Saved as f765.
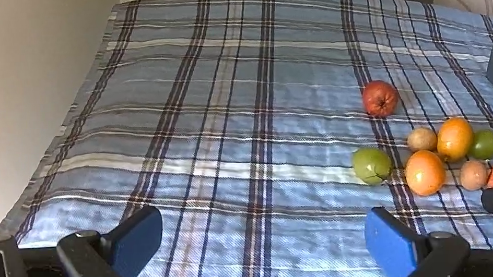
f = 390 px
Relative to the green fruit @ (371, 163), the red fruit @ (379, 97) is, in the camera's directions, 27 mm to the right, 52 mm up and 67 mm forward.
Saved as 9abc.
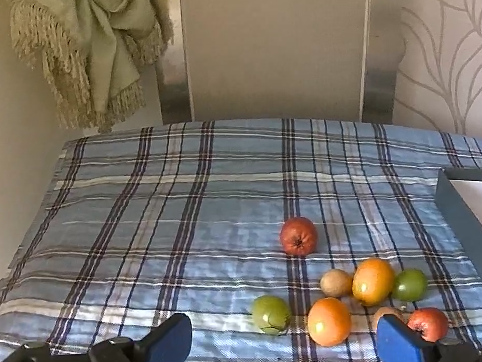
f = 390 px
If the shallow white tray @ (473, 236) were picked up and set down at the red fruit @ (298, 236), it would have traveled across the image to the left.
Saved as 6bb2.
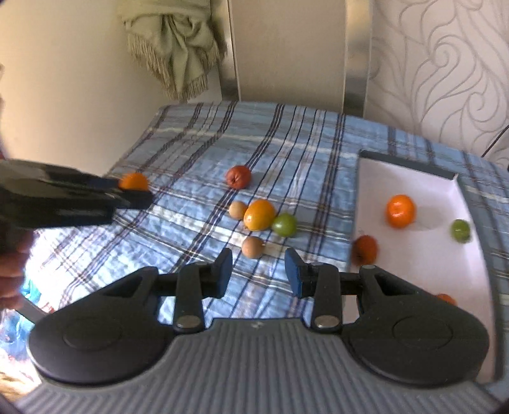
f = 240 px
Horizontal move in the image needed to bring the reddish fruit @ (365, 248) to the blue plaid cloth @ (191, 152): left.
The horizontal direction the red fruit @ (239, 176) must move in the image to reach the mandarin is right.
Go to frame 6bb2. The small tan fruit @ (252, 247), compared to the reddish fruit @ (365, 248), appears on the left side in the image.
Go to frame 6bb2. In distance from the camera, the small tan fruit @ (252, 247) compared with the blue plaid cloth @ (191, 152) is closer.
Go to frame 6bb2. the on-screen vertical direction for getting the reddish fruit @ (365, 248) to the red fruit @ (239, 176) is up
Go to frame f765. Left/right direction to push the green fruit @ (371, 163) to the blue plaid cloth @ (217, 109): left.
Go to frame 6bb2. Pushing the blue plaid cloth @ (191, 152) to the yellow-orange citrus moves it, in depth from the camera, closer
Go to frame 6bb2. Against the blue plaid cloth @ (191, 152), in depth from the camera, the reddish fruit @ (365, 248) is closer.
